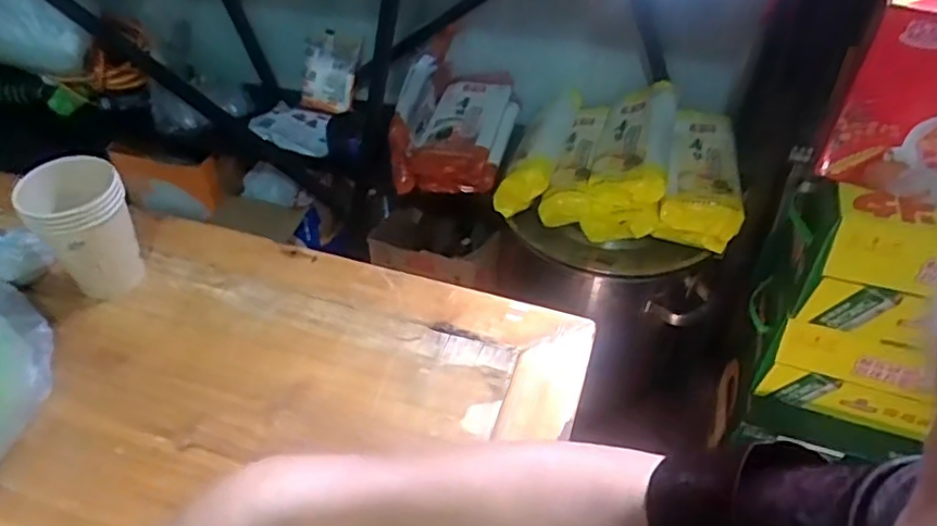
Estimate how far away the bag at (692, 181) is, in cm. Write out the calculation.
Edges: (720, 114), (692, 246)
Physical size ≈ 21.0 cm
Size in the image = √((720 - 692)² + (246 - 114)²) = 135 px
Focal length ≈ 660 px
Depth = focal length × physical size / size in the image = 660 × 21.0 / 135 = 102.7 cm
